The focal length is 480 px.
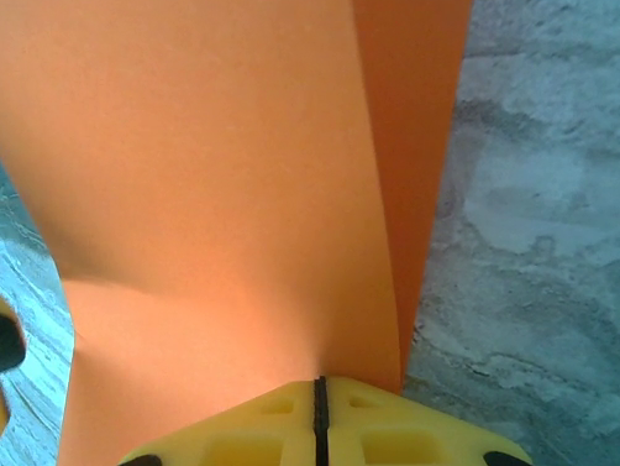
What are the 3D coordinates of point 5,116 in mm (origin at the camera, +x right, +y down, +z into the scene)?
(-81, -31, 128)

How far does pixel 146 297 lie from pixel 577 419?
9.2cm

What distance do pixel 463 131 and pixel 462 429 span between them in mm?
42

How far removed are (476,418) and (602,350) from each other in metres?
0.023

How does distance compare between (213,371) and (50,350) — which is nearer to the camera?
(213,371)

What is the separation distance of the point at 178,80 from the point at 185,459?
6.4 cm

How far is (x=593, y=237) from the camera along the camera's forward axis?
0.203 ft

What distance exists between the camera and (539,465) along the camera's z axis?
75 mm

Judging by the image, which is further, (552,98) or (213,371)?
(213,371)

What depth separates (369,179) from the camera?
76mm

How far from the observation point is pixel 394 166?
73 millimetres

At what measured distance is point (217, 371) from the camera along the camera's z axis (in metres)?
0.111

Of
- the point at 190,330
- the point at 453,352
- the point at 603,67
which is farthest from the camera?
the point at 190,330

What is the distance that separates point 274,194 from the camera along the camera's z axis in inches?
3.36

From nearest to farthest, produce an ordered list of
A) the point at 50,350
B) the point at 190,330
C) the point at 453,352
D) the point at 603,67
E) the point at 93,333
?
the point at 603,67 < the point at 453,352 < the point at 190,330 < the point at 93,333 < the point at 50,350

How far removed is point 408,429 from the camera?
0.071 metres

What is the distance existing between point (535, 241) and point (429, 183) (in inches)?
0.66

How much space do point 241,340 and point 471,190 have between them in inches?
2.29

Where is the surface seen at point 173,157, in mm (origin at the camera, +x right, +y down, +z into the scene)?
(-27, -15, 96)

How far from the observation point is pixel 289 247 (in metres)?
0.087

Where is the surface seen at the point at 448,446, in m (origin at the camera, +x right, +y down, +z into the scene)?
(0.019, 0.029, 0.065)

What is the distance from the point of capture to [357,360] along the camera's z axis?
8.8 centimetres

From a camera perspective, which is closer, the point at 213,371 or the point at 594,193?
the point at 594,193
